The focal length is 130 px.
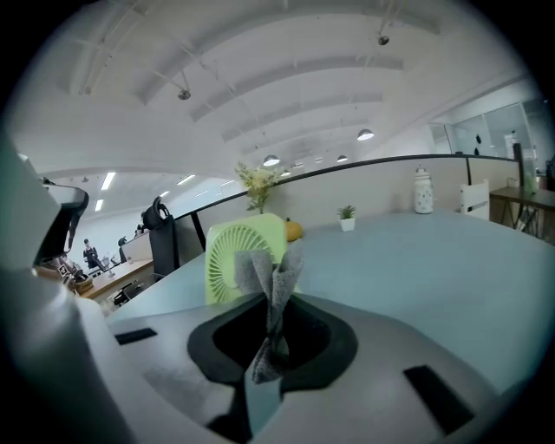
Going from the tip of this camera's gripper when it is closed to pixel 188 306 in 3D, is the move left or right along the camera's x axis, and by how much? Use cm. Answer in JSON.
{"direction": "left", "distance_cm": 18.4}

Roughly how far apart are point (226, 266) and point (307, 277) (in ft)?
0.557

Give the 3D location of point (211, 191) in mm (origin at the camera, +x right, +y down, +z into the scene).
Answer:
(-2762, -1433, 4995)

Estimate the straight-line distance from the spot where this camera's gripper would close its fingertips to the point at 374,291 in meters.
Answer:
0.172

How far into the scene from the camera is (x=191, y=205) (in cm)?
525.7

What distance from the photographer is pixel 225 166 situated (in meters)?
3.923

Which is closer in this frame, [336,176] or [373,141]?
[336,176]

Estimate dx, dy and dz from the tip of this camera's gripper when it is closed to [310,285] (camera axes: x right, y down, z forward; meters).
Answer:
(0.067, 0.058, 0.120)

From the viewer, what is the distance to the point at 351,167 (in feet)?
1.630

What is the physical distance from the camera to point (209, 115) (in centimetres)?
246.0

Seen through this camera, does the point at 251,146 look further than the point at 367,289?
Yes

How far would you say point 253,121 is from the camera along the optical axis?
323.5 centimetres

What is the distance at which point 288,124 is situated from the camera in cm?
368.1

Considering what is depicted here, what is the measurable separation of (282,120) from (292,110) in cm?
45.6

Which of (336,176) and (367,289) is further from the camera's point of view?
(336,176)

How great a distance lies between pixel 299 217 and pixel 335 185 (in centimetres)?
21.3

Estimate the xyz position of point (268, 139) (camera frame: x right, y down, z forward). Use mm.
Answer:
(-338, -3158, 4251)

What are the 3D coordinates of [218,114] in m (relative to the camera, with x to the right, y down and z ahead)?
(-1.496, -2.808, 2.521)

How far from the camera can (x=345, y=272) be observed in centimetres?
23.1

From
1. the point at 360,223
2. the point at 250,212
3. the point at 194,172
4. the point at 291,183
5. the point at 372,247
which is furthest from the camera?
the point at 194,172

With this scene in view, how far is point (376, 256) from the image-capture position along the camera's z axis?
0.246 m

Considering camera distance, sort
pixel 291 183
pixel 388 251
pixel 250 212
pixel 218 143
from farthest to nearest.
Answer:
pixel 218 143
pixel 250 212
pixel 291 183
pixel 388 251

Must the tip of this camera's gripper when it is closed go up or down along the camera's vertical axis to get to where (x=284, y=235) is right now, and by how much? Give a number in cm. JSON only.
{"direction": "up", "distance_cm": 4.3}

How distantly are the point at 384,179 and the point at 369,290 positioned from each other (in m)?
0.545

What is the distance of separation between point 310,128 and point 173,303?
5.584m

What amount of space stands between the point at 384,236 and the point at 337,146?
6.167m

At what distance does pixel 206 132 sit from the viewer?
9.628 feet
